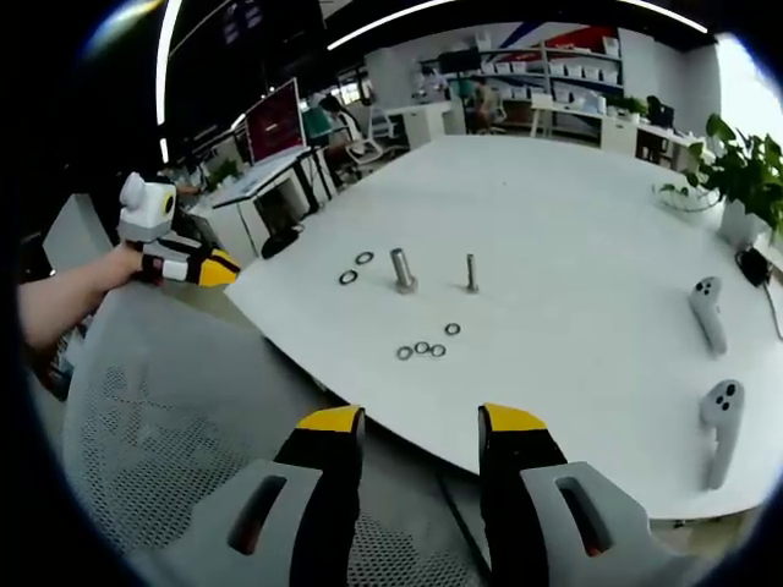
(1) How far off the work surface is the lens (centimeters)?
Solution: It's 25.6 cm up.
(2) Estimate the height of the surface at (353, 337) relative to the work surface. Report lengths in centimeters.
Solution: Its height is 0.0 cm.
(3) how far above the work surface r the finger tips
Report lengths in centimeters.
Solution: The tips are 12.8 cm up.
